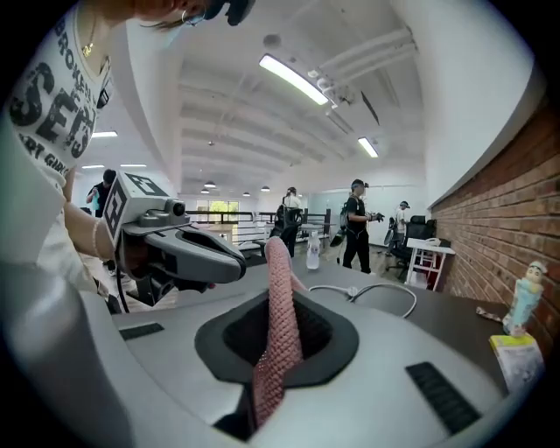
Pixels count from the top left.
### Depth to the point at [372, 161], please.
14.0ft

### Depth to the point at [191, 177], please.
16.2ft

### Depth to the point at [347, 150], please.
14.7ft

